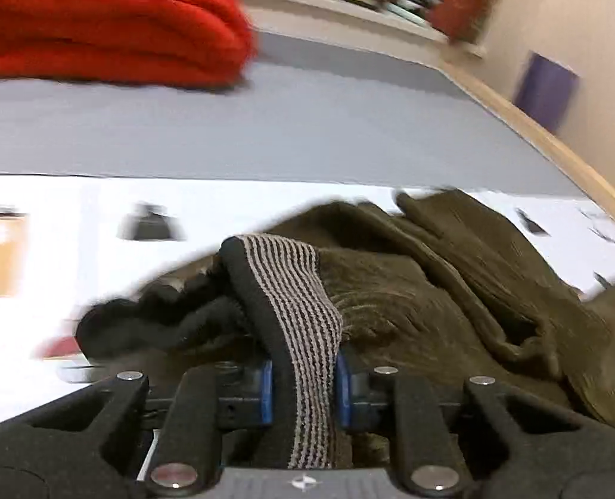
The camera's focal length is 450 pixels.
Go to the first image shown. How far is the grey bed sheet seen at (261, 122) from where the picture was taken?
73.4 centimetres from the camera.
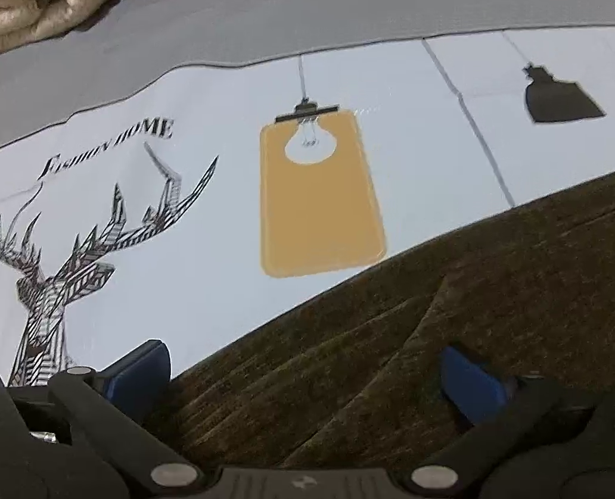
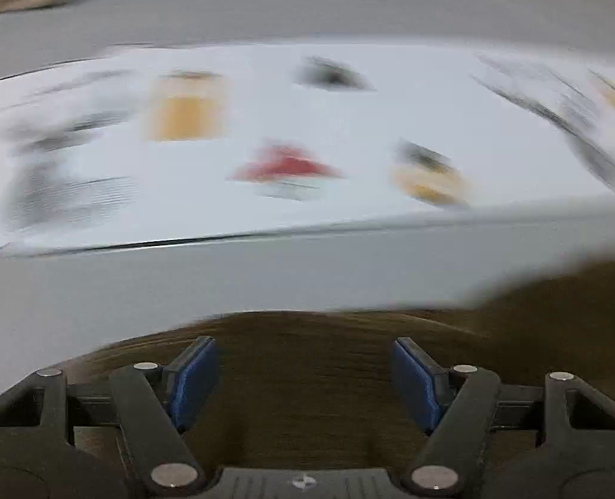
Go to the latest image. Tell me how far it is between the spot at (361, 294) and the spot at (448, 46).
Somewhere around 42.6 centimetres.
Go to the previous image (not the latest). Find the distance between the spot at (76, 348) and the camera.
Maybe 20.5 centimetres.
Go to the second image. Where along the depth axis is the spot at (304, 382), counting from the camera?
14.9 centimetres, roughly.
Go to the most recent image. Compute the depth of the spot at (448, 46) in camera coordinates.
Around 56.3 centimetres.
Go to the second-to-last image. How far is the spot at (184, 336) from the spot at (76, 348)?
About 6.3 centimetres, straight-line.
